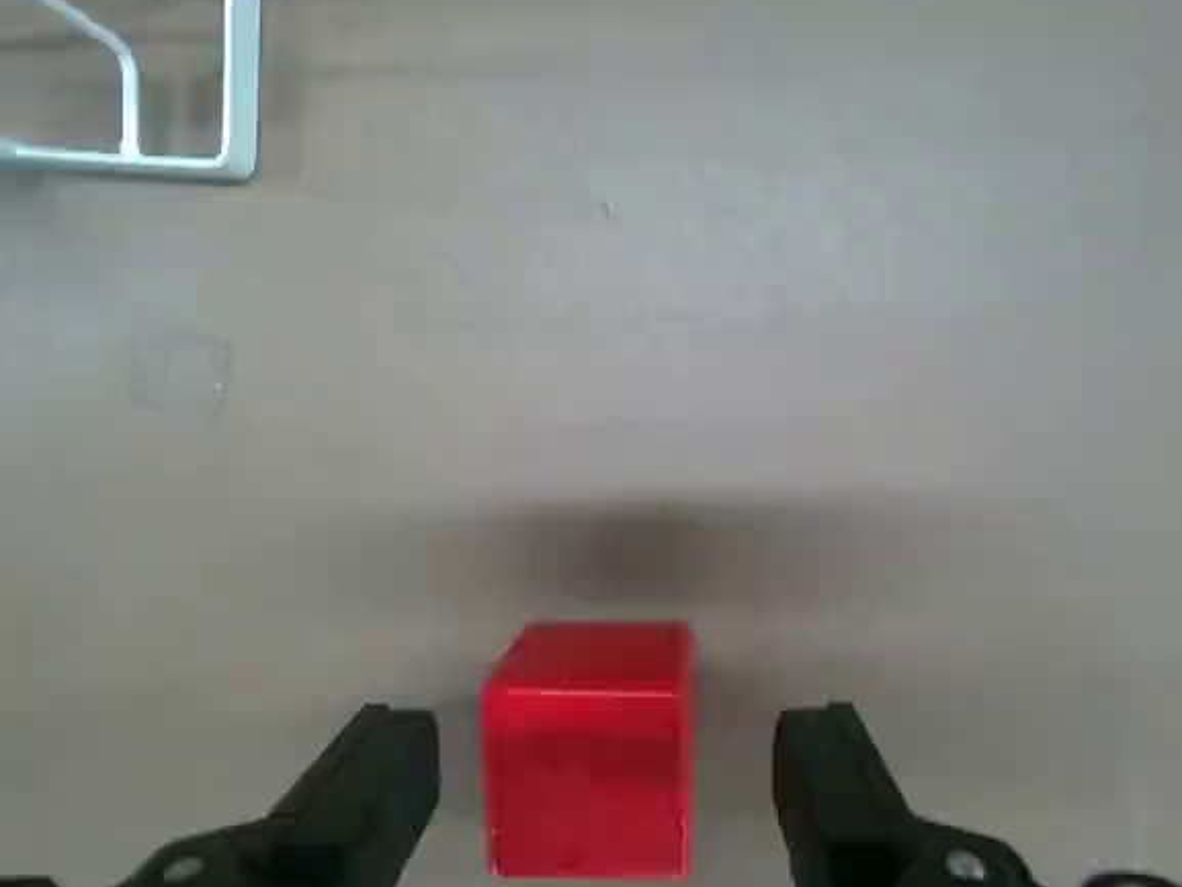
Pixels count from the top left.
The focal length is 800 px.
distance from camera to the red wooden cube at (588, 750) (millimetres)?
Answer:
180 millimetres.
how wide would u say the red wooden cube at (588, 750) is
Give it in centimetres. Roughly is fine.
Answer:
5 centimetres.
